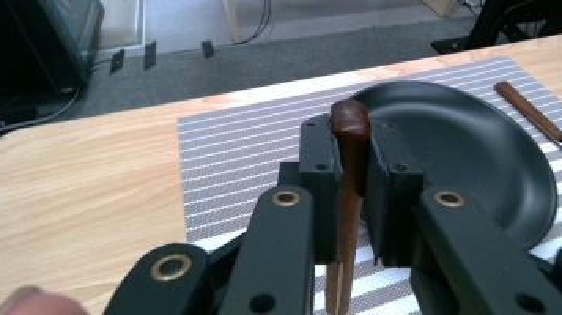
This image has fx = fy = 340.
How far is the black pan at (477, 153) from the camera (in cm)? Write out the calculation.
True span ~ 20.0 cm
Edges: (381, 85), (555, 213)
Span in the image = sqrt((555 - 381)**2 + (213 - 85)**2) = 216 px
Depth = focal length * true span / span in the image = 340 * 20.0 / 216 = 31.5 cm
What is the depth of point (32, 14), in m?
1.037
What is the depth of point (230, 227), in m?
0.288
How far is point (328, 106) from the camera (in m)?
0.398
